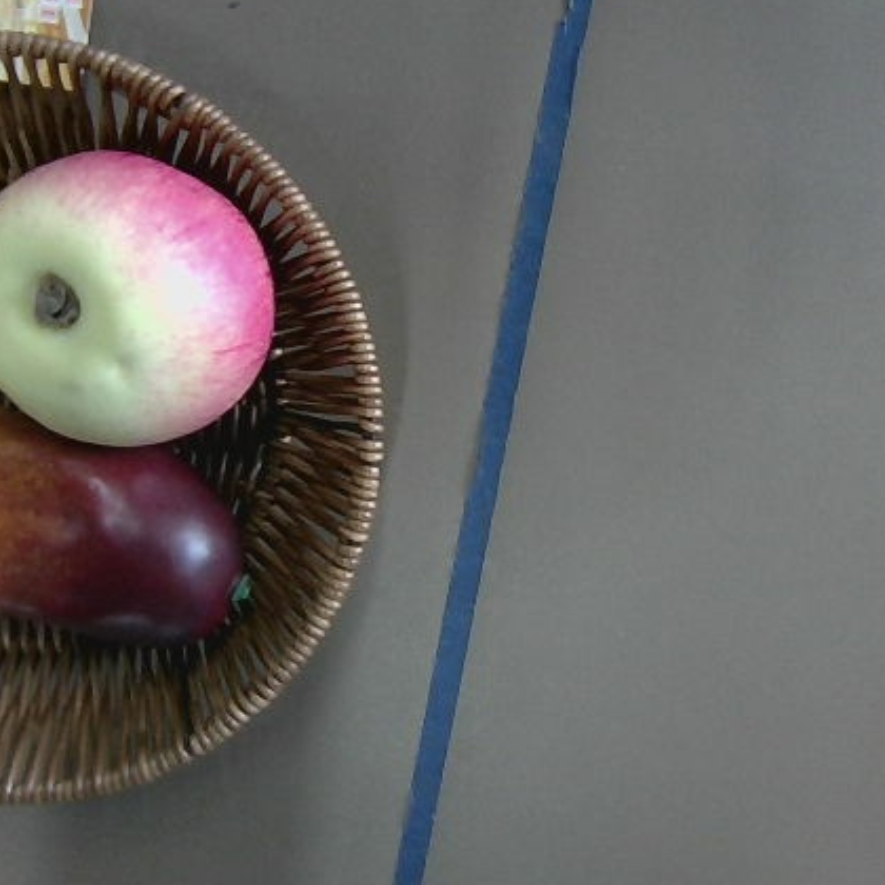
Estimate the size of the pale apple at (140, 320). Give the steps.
True size ≈ 8.0 cm
Opposite edges: (6, 187), (227, 407)
Size in the image = √((227 - 6)² + (407 - 187)²) = 312 px
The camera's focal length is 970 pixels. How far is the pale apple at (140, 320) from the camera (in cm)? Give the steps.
Depth = focal length × true size / size in the image = 970 × 8.0 / 312 = 24.9 cm
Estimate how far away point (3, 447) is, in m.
0.277
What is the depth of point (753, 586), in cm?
33.7
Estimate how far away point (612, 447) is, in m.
0.332
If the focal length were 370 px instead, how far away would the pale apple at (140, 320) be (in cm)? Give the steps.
Depth = focal length × true size / size in the image = 370 × 8.0 / 312 = 9.5 cm
